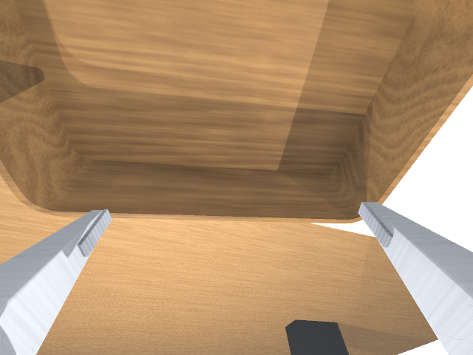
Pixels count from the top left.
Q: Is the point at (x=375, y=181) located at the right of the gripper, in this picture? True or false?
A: True.
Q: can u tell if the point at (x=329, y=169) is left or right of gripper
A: Right for the point at (x=329, y=169).
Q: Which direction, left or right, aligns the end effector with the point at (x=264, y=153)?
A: Right, no doubt.
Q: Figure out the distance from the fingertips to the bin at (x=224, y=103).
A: The gap is 15.4 cm.
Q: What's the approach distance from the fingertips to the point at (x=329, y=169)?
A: 17.3 cm or so.
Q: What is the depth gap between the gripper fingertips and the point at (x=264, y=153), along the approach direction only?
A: About 16.4 cm along the axis.
